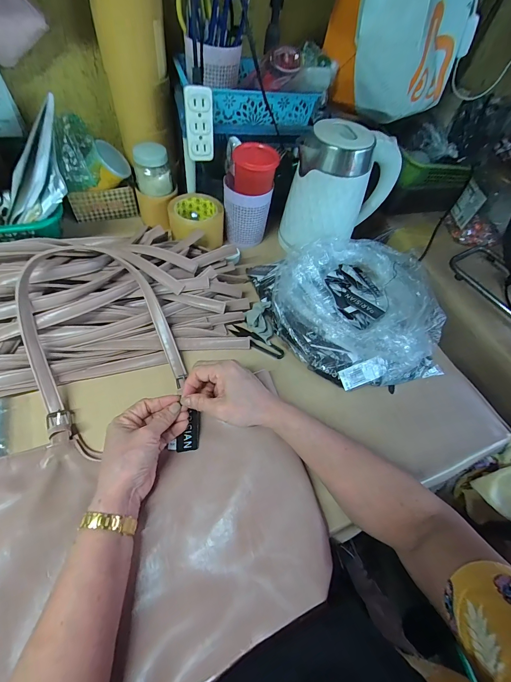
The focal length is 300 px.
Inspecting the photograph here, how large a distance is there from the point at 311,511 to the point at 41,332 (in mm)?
424

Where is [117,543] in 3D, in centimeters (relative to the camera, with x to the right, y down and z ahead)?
(-12.8, 18.8, 27.8)

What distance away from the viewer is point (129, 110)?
0.522m

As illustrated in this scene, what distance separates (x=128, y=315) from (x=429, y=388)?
1.617ft

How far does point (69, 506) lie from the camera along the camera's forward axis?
331mm

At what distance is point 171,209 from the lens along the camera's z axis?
555 millimetres

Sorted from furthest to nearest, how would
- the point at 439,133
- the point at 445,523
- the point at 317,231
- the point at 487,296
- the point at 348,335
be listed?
the point at 439,133 → the point at 487,296 → the point at 317,231 → the point at 348,335 → the point at 445,523

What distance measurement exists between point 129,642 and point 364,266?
0.590 meters

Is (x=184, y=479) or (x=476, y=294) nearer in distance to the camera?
(x=184, y=479)

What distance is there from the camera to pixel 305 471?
371mm

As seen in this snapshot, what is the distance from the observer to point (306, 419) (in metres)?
0.360

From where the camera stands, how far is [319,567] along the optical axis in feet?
1.038

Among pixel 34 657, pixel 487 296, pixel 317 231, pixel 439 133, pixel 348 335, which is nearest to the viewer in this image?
pixel 34 657

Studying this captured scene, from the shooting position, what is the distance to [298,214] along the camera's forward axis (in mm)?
564

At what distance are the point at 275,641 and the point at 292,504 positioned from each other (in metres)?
0.114

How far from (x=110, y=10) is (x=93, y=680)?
75.6cm

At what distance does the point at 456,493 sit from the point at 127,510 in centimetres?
49.5

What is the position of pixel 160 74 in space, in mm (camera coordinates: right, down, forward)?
(-159, -448, 504)

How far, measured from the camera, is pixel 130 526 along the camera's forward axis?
0.971 ft

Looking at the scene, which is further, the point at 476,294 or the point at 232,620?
the point at 476,294

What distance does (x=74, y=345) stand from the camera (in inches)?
16.84

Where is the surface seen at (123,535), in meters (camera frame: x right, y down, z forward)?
(-0.126, 0.186, 0.287)

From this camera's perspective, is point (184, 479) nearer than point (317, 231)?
Yes
